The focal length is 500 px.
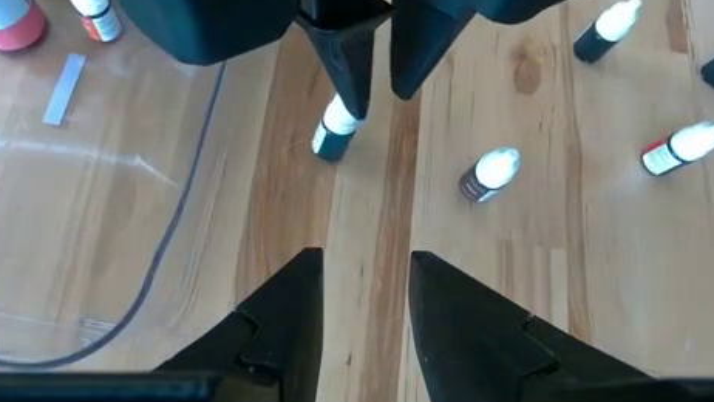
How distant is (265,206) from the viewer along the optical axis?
264 mm

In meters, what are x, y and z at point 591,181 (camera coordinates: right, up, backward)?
(0.136, 0.011, -0.299)

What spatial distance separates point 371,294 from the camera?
0.26 m

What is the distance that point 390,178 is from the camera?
28.0 centimetres

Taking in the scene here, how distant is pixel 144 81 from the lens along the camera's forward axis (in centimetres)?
27.5

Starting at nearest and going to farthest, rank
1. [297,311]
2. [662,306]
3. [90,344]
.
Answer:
[297,311]
[90,344]
[662,306]

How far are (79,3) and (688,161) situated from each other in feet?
1.12

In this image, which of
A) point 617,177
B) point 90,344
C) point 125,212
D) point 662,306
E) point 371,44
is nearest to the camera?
point 371,44

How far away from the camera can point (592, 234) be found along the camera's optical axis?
289 mm

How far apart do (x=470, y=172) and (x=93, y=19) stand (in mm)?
222

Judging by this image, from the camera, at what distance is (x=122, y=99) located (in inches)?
10.59

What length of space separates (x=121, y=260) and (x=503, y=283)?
19.7 cm

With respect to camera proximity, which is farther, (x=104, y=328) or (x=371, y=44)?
(x=104, y=328)

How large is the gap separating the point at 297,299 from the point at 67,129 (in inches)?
9.40

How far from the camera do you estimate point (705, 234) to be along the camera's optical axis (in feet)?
0.98

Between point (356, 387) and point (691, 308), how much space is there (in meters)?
0.19

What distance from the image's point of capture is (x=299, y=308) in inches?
2.98

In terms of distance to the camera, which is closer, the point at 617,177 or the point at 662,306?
the point at 662,306

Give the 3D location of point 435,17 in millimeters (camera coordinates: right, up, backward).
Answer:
(33, 77, -210)

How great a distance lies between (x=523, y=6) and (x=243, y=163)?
18.1 cm

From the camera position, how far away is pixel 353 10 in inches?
6.83

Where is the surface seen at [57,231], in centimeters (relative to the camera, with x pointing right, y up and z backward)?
(-15.1, -1.5, -24.3)

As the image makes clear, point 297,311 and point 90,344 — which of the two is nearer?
point 297,311
